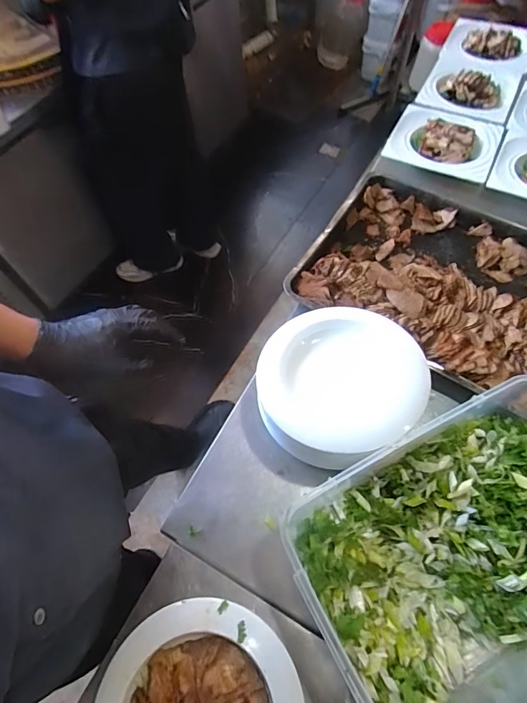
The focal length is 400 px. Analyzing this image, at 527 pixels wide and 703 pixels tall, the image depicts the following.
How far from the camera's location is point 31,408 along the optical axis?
0.461 metres

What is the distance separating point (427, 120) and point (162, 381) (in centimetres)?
122.6

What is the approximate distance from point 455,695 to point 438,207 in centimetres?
83.4

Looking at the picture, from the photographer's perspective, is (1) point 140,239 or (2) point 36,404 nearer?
(2) point 36,404

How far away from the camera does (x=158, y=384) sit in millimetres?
1598

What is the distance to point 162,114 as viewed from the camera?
4.513ft

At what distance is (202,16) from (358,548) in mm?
2310

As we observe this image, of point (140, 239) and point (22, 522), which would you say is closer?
point (22, 522)

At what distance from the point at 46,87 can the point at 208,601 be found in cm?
145.4

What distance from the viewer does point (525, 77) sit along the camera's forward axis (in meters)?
1.138

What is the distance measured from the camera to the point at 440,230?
880 mm

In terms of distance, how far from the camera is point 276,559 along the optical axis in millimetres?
573

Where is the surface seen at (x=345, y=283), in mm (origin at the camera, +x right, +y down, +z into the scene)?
(150, -125, 738)

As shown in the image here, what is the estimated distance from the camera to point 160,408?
154.8cm

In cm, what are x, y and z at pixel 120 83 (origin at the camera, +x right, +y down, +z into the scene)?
(-42.9, -80.6, 121.5)

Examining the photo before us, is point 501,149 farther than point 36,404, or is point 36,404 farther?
point 501,149

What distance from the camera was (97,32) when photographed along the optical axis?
114.2 cm

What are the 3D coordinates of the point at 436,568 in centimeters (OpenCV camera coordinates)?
(23.3, 29.2, 54.5)

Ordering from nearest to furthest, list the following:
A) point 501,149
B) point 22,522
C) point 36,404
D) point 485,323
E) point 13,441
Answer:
point 22,522 → point 13,441 → point 36,404 → point 485,323 → point 501,149

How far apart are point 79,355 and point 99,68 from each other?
0.944m

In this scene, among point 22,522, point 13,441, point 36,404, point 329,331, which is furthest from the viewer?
point 329,331

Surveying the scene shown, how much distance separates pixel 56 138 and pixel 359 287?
3.879 feet

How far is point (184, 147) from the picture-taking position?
1539 millimetres
